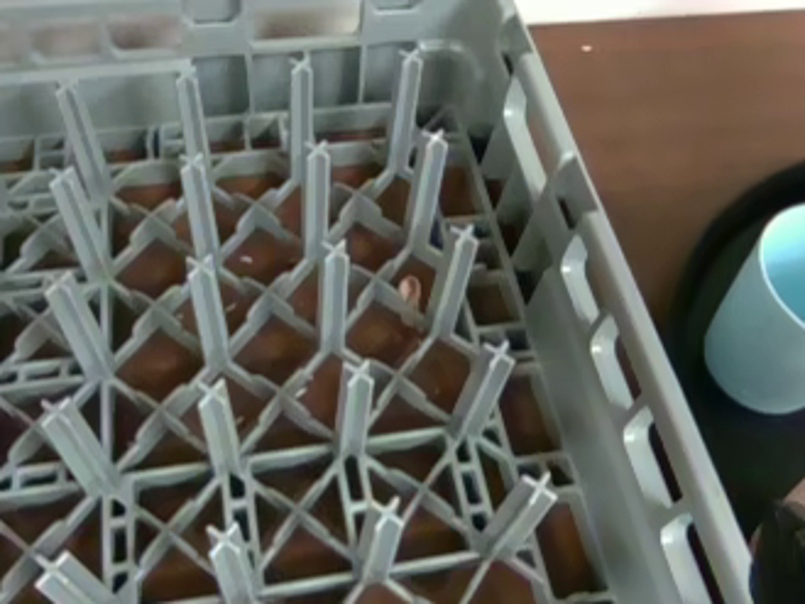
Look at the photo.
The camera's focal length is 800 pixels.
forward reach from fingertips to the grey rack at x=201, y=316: 9.3 in
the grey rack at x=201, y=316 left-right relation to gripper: Left
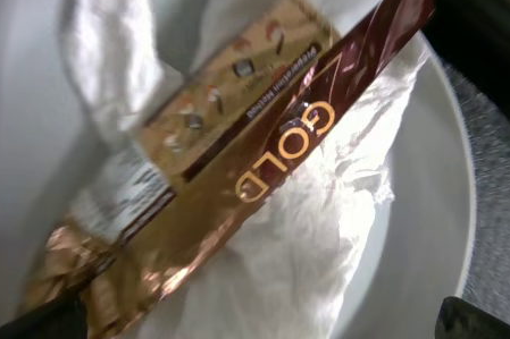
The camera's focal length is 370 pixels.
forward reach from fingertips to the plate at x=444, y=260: 1.3 in
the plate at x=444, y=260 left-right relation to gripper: Right
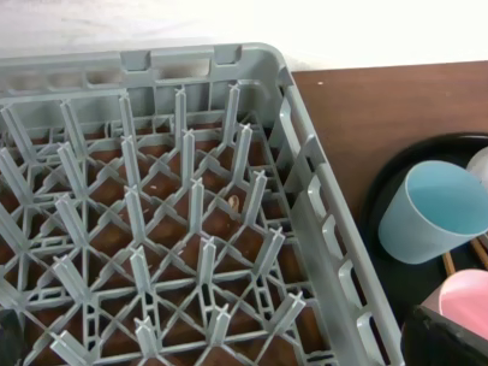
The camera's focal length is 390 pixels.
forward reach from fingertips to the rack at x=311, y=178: 9.6 in
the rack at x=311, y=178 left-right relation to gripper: Right
